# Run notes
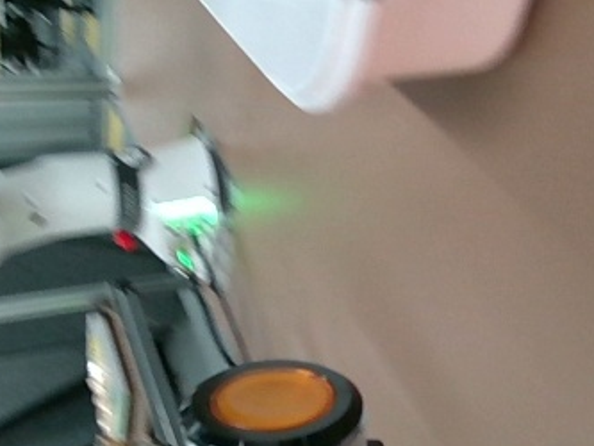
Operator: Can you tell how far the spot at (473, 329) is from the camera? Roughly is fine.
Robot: Roughly 53 centimeters
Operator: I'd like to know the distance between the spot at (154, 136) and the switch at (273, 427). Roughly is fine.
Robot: Roughly 127 centimeters
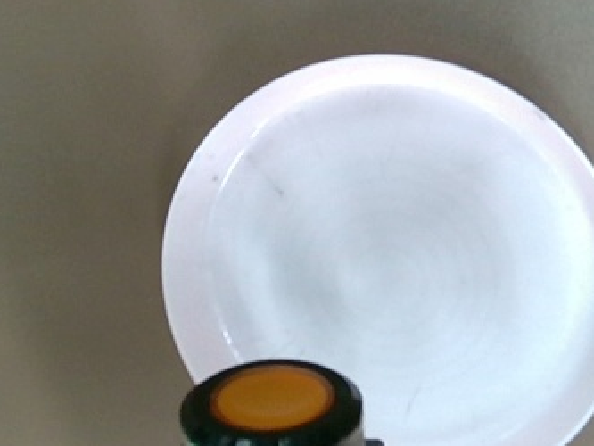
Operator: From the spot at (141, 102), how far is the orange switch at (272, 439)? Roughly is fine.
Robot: Roughly 20 centimeters
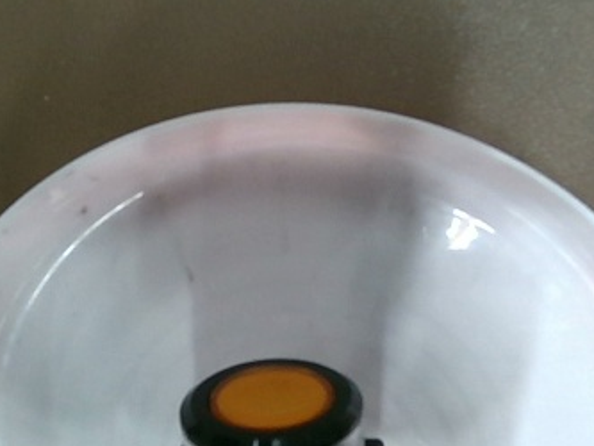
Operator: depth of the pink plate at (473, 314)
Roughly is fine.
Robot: Roughly 15 centimeters
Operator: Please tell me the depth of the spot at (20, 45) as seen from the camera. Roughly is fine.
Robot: Roughly 16 centimeters
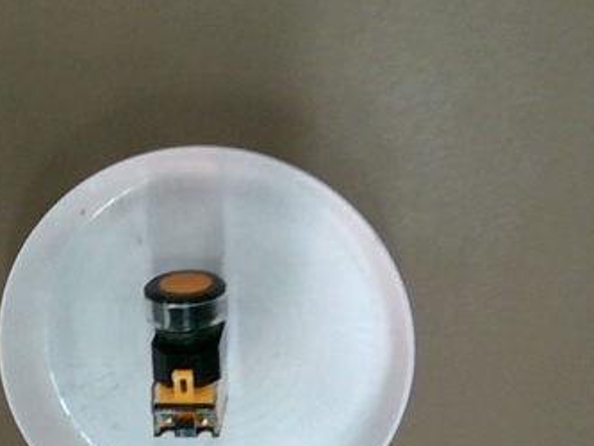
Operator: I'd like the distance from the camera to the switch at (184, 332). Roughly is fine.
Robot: Roughly 29 centimeters
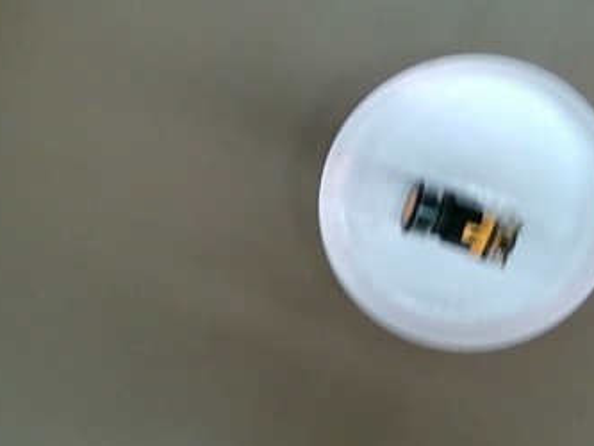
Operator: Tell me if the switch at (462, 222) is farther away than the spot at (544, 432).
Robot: No
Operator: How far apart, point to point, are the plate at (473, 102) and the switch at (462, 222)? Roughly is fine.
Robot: Roughly 7 centimeters
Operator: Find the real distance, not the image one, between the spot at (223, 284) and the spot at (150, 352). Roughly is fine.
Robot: Roughly 8 centimeters
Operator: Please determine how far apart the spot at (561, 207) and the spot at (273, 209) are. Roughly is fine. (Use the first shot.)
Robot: Roughly 47 centimeters
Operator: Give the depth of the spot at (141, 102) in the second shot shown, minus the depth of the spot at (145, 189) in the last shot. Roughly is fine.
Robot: -18 centimeters
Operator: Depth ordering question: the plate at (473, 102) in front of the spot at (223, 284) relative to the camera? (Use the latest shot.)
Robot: Yes
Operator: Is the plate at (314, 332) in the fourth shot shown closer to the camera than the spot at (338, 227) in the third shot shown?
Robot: No
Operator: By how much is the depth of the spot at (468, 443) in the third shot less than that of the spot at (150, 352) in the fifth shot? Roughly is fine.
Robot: 35 centimeters
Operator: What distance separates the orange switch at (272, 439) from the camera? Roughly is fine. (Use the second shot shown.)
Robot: Roughly 13 centimeters
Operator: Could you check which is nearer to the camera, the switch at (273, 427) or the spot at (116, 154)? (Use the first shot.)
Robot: The switch at (273, 427)
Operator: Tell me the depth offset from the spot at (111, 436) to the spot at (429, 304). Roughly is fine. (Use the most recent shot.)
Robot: Roughly -9 centimeters
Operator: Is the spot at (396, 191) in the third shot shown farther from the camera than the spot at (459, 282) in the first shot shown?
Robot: No
